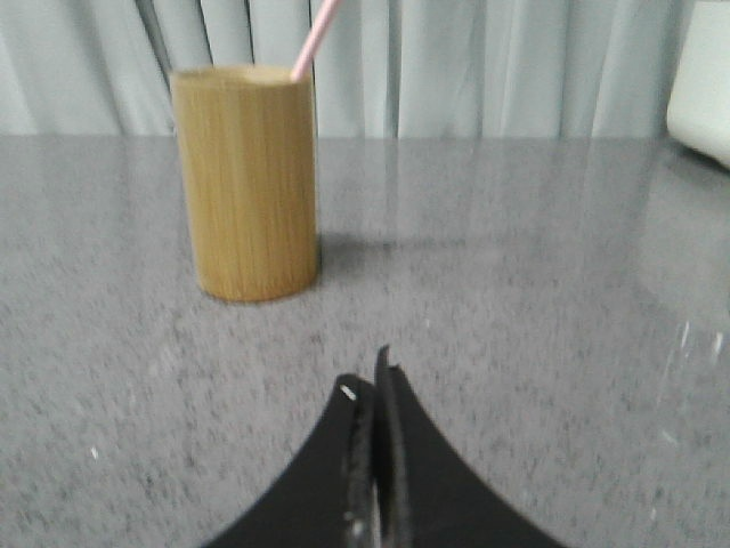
Input: I'd like the distance from the camera to the spot at pixel (103, 38). Measure in centimetres. Leave out the unit.
Output: 71.6
Input: What is the depth value of the spot at pixel (697, 106) (centimetres)? Leave out the unit.
Output: 59.5
Input: Can the camera see the holder right now? (Y/N)
Output: Y
